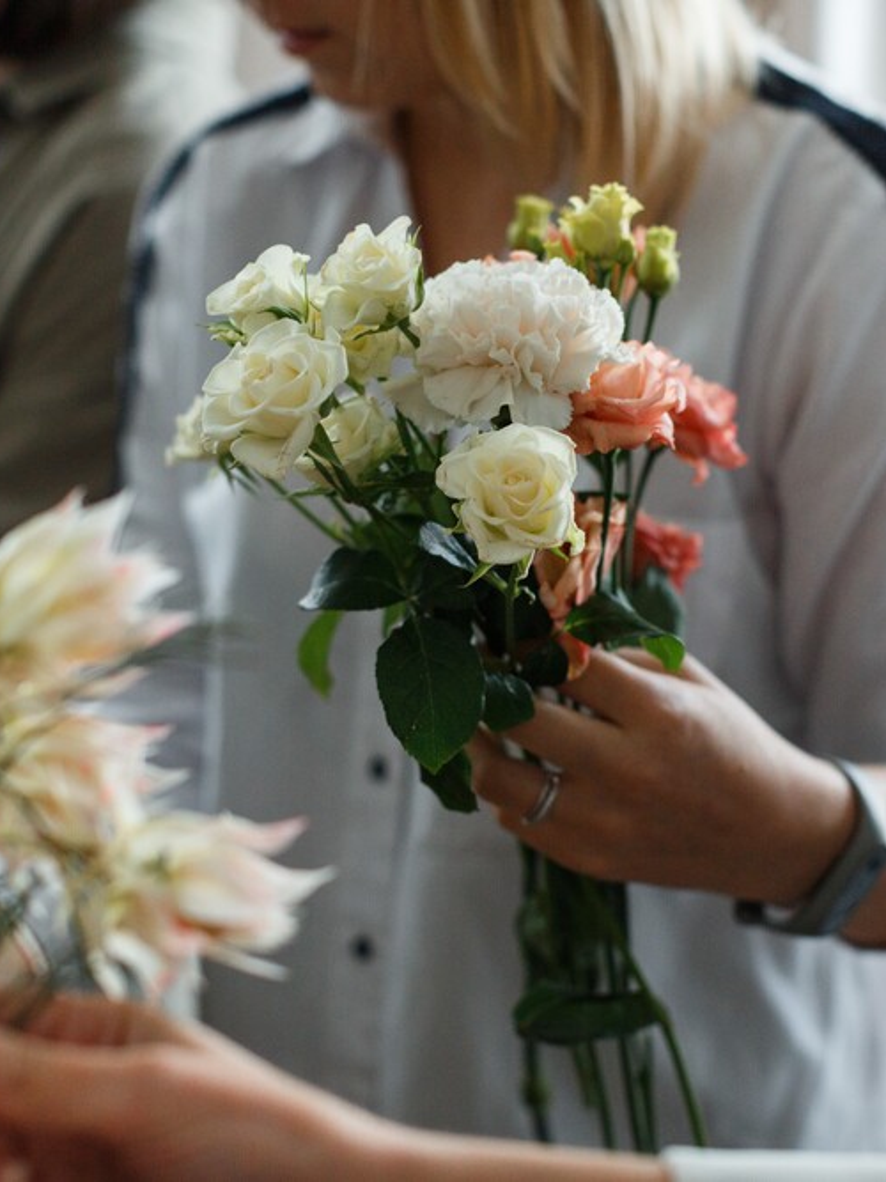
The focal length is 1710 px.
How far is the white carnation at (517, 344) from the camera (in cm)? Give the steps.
Edges: (412, 326), (624, 326)
True size ≈ 6.4 cm
Size in the image = 624 - 412 = 212 px
Distance from the camera = focal length · true size / size in the image = 1710 · 6.4 / 212 = 51.6 cm
